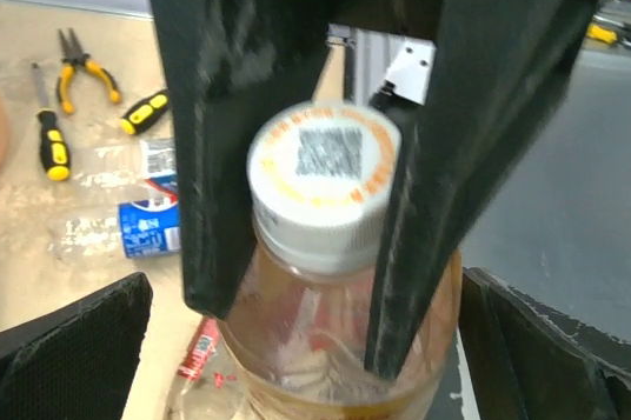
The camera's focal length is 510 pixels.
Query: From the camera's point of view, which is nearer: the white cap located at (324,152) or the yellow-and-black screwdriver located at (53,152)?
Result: the white cap
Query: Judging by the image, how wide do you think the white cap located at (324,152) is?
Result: My estimate is 2.5 cm.
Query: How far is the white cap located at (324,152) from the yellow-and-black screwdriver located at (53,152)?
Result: Just about 56.0 cm.
